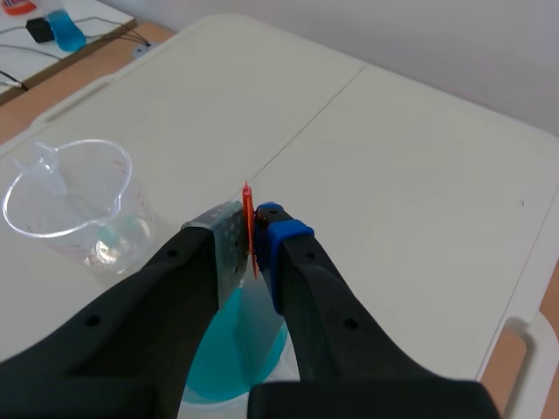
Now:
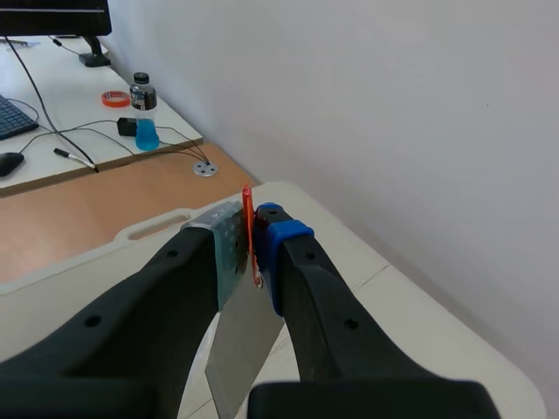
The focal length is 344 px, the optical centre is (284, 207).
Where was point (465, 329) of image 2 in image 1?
[473, 108]
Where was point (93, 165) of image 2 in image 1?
[18, 83]
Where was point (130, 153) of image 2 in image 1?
[56, 59]
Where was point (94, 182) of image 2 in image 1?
[27, 101]
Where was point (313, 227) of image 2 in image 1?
[266, 50]
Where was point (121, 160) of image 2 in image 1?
[49, 69]
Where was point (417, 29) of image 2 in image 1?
out of view
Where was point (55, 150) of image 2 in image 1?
out of view
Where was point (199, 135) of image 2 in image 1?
[129, 17]
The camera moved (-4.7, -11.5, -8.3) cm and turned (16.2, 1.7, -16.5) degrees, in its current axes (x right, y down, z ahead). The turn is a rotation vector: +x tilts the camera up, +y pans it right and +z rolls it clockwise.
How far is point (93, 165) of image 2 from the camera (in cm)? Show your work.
In image 1: (18, 83)
Lens distortion: too large to triangulate
Estimated depth: about 93.0 cm
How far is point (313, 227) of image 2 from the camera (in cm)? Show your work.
In image 1: (266, 50)
Lens distortion: small
Without the rotation = (266, 50) rotated by (-16.2, -1.7, 16.5) degrees = (286, 155)
Shift in y = 155 - 227 = -72 px
Pixels from centre = 155 - 207 = -52 px
Depth = (focal length * move down - pixels from centre * move ahead) / shift = (344 * (-11.5) - (-52) * (-8.3)) / (-72) = (-3956 - 431.6) / (-72) = -4387.6 / (-72) = 60.9 cm
